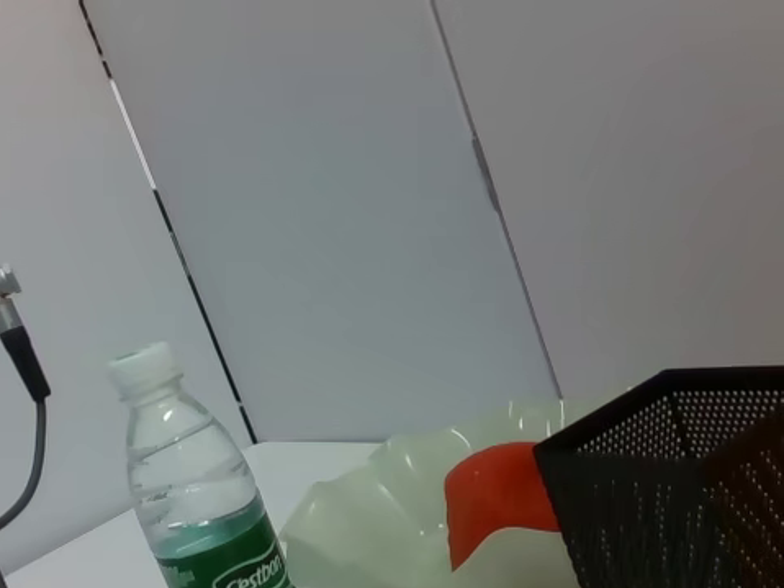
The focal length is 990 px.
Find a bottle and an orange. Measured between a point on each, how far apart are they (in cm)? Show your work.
Bottle: at (216, 549), depth ≈ 46.5 cm
Orange: at (500, 490), depth ≈ 45.9 cm
Offset across the image ≈ 13.4 cm
Depth offset = 46.5 − 45.9 = 0.6 cm
Straight-line distance = √(offset across the image² + depth offset²) = √(13.4² + 0.6²) = 13.4 cm
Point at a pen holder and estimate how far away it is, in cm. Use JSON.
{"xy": [701, 557], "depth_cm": 30.0}
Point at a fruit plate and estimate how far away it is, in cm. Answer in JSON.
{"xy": [383, 539], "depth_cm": 56.4}
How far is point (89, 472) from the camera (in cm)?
93.0
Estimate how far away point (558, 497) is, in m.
0.341
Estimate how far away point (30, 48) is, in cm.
90.6
